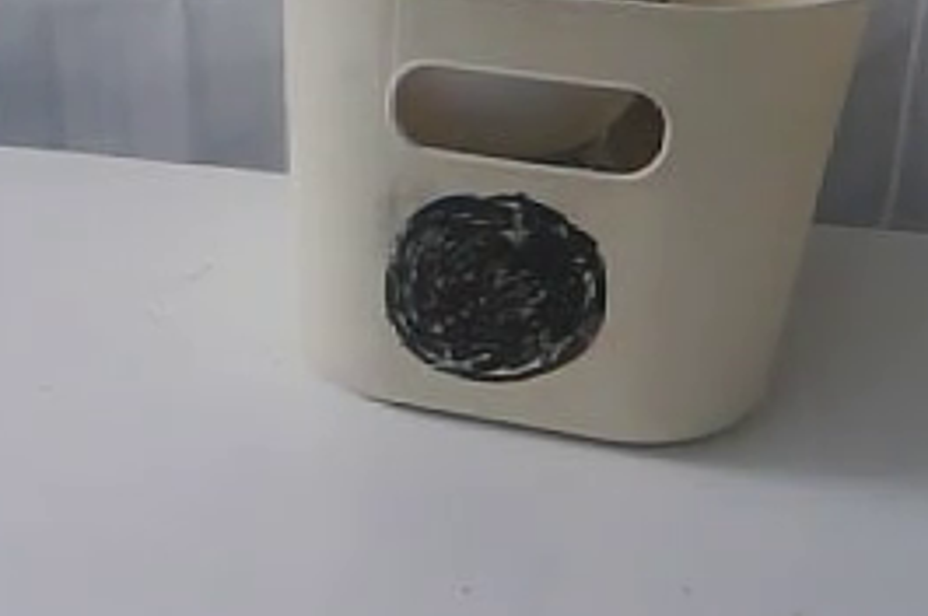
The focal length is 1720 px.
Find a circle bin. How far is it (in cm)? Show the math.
Position in the image: (502, 274)
Endpoints: (288, 101), (828, 150)
Apparent span = sqrt((828 - 288)^2 + (150 - 101)^2) = 542 px
Actual span: about 17.9 cm
Depth = focal length * actual span / apparent span = 1720 * 17.9 / 542 = 56.8 cm
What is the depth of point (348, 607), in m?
0.50
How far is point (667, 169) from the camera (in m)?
0.54
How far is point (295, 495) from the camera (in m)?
0.56
